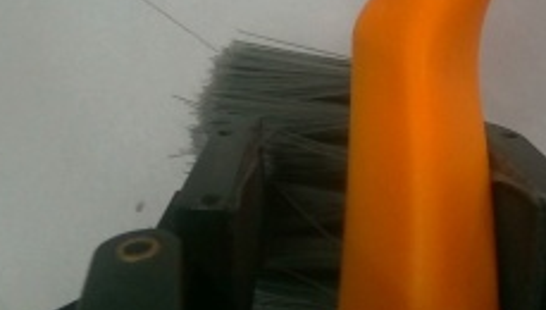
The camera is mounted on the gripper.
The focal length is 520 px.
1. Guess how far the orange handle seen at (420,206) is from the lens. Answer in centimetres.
Approx. 8 cm.
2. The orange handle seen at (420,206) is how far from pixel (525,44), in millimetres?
Approx. 74 mm.
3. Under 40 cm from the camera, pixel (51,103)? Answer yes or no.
Yes.
